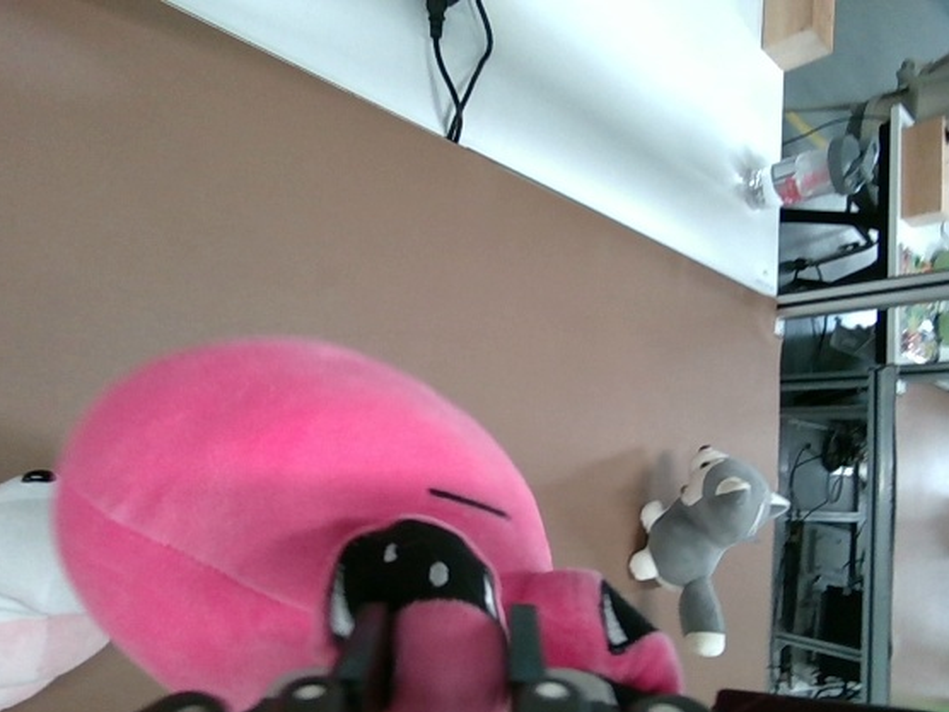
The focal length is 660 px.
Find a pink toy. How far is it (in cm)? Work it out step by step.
Pixel: (258, 487)
Endpoints: (65, 454), (675, 660)
Apparent span = √((675 − 65)² + (660 − 454)²) = 644 px
Real span ≈ 17.5 cm
Distance from the camera = focal length × real span ÷ apparent span = 660 × 17.5 ÷ 644 = 17.9 cm
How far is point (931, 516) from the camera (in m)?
2.022
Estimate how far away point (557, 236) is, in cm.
82.6
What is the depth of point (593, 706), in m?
0.121
